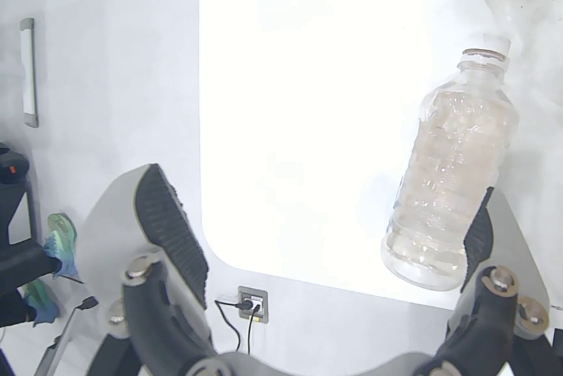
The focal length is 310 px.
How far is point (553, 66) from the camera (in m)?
0.229
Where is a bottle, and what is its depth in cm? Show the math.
Position in the image: (466, 118)
Endpoints: (412, 282), (496, 36)
Span in the image = sqrt((496 - 412)^2 + (282 - 36)^2) = 260 px
Real span ≈ 17.8 cm
Distance = focal length * real span / span in the image = 310 * 17.8 / 260 = 21.2 cm
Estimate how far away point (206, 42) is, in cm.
32.2
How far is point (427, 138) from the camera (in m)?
0.213
